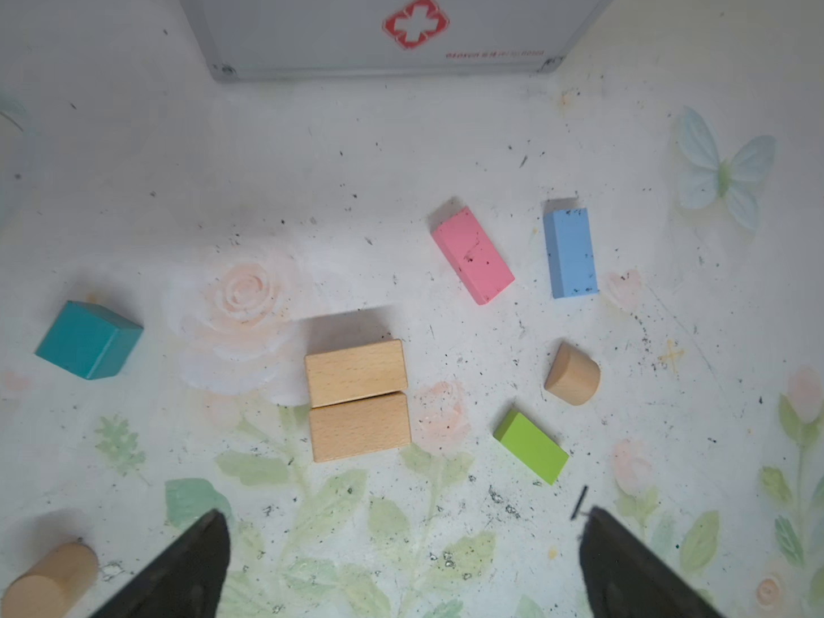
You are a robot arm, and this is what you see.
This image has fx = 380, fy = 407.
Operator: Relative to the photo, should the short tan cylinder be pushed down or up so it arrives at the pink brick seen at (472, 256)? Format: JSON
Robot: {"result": "up"}
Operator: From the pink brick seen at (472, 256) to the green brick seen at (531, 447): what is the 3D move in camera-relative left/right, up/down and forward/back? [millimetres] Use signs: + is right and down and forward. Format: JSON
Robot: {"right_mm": 42, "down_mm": 125, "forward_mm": 4}
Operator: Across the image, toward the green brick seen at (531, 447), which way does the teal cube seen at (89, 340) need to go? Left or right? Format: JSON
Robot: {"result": "right"}
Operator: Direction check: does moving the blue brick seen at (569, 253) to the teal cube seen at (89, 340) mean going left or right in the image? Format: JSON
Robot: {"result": "left"}
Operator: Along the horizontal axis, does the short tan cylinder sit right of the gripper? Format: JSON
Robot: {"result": true}
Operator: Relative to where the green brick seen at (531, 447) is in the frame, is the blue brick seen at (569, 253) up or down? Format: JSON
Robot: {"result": "up"}
